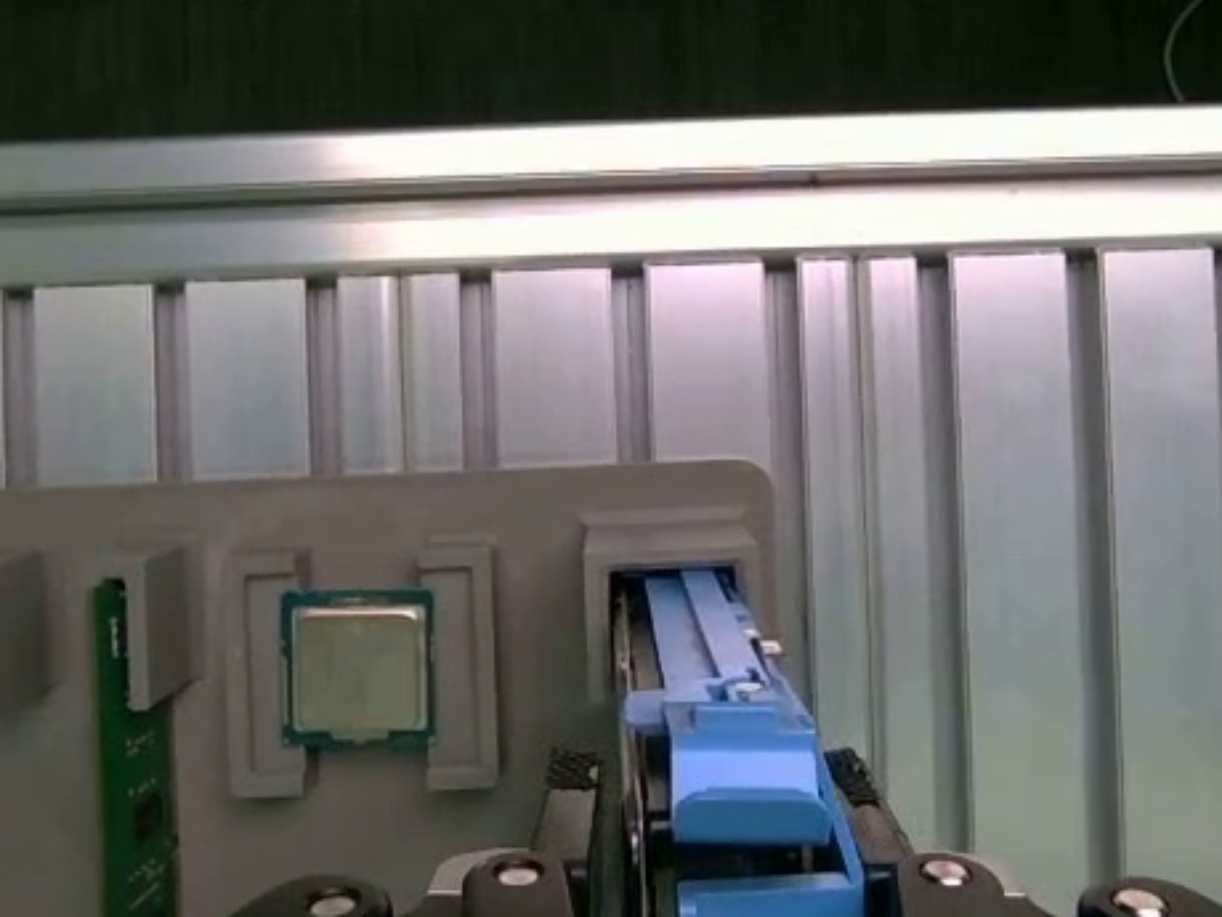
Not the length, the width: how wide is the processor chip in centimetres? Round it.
3
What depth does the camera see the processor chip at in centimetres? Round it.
25
